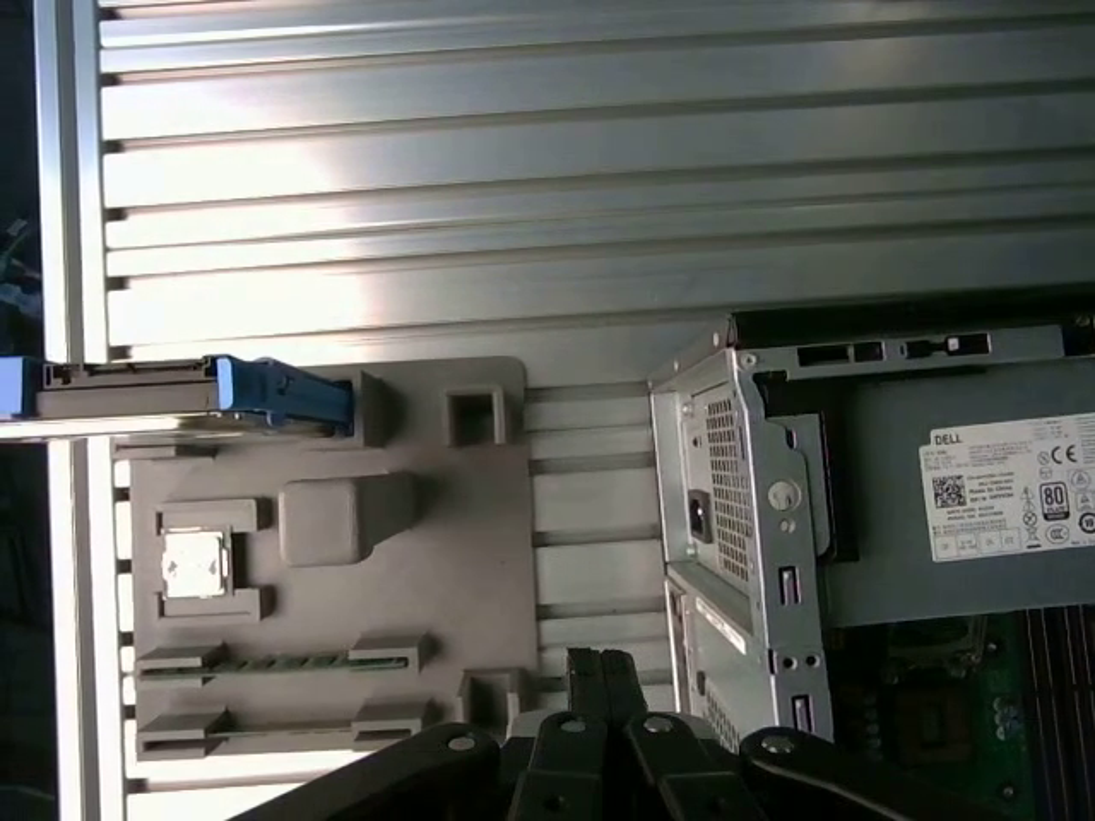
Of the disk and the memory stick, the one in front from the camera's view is the disk.
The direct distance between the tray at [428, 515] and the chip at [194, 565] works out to 4.9 in.
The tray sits 14.5 in from the camera.
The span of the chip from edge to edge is 1.3 in.
